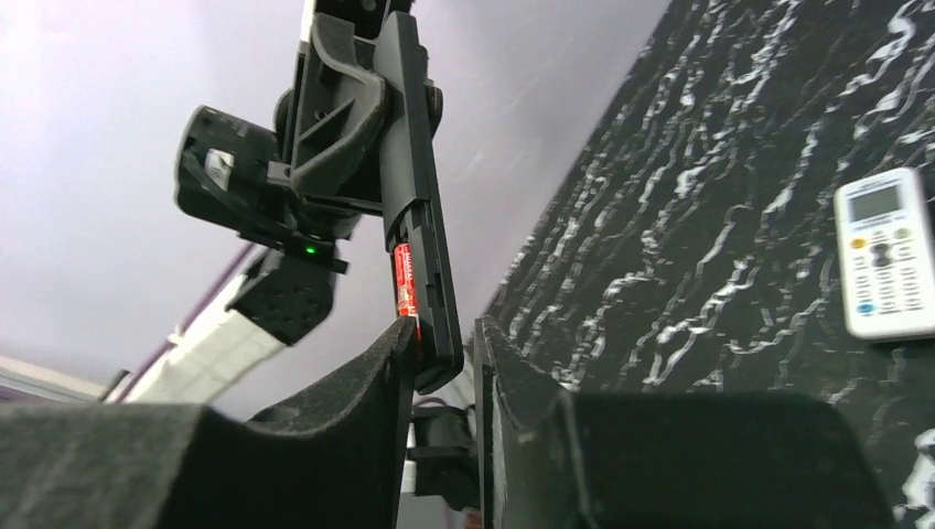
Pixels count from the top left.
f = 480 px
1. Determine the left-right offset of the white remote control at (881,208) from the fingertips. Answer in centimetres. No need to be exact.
right 31 cm
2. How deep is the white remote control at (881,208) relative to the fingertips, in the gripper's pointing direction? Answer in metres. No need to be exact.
0.17 m
